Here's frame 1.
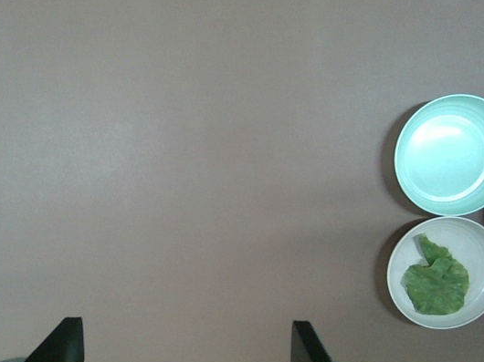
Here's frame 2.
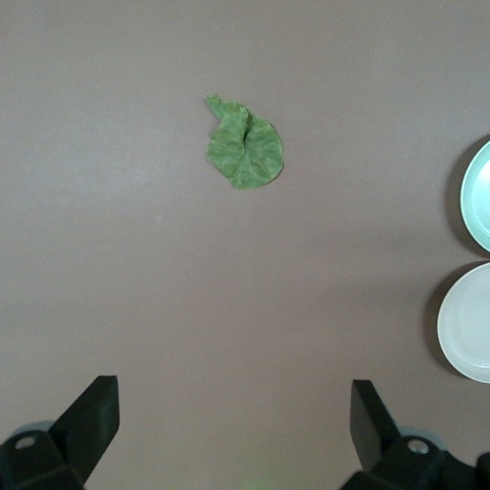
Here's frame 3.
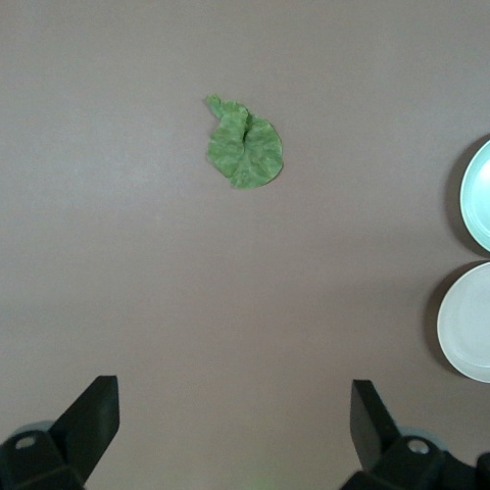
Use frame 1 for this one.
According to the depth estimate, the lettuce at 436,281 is 612mm from the camera.
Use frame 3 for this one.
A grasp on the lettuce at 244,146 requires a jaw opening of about 105mm.
